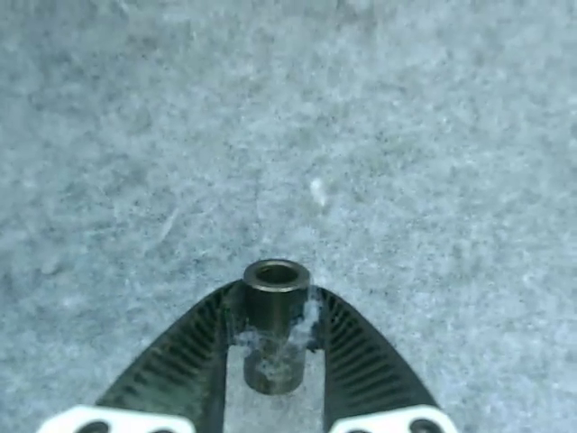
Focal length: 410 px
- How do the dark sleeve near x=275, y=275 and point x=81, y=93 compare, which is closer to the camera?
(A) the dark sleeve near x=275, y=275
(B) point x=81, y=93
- (A) the dark sleeve near x=275, y=275
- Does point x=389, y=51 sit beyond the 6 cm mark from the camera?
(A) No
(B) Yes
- (B) Yes
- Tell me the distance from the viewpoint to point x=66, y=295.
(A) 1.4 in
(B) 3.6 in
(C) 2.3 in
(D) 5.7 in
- (D) 5.7 in
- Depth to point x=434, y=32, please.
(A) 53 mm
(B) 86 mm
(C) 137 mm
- (C) 137 mm
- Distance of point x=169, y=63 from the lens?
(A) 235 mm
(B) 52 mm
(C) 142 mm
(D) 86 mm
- (C) 142 mm
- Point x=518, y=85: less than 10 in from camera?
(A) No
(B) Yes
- (B) Yes
